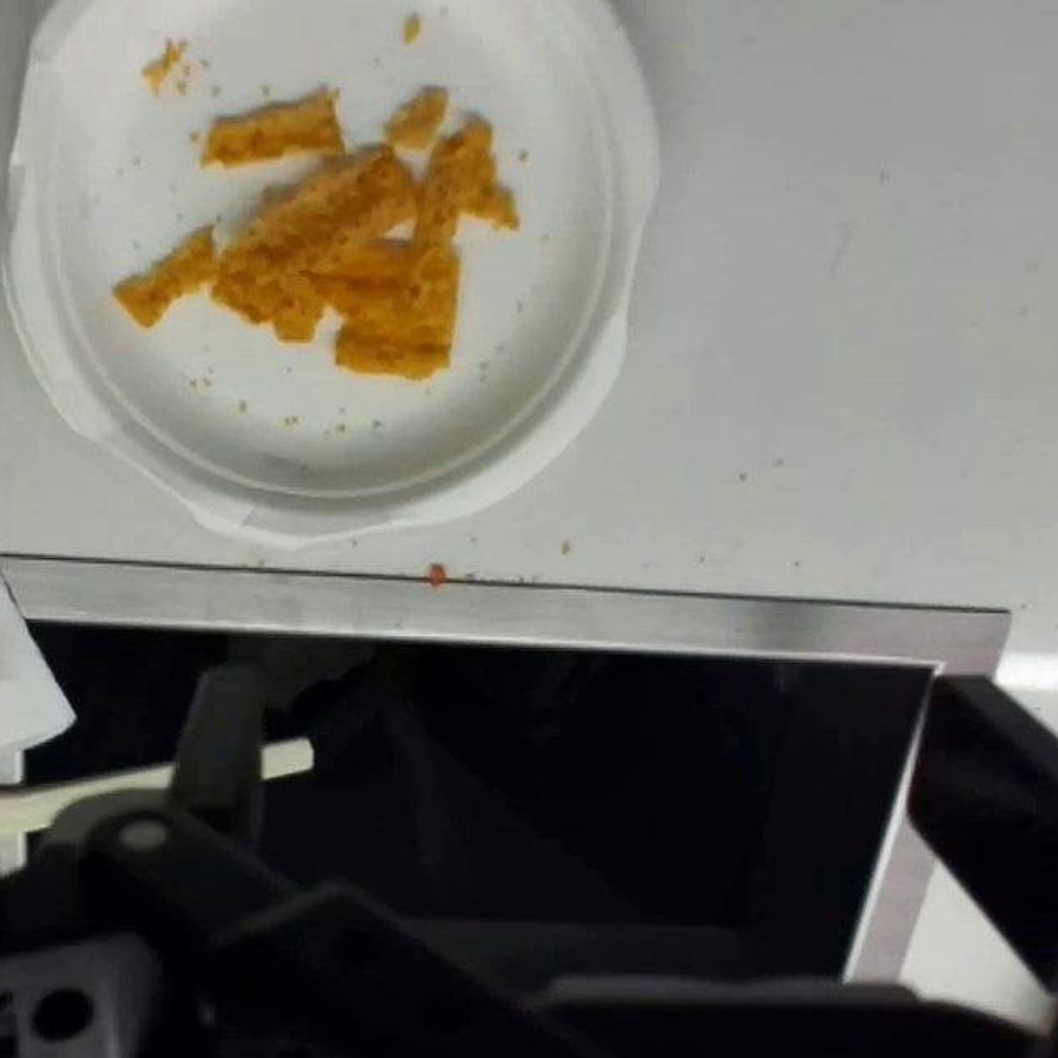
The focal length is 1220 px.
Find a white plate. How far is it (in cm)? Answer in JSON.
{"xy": [538, 333], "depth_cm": 29.5}
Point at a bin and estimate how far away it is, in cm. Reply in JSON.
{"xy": [514, 612], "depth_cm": 32.9}
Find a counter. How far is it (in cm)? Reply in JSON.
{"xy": [945, 289], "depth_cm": 30.1}
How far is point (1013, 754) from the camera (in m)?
0.14
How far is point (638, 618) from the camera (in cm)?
33.2
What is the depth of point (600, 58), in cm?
27.2
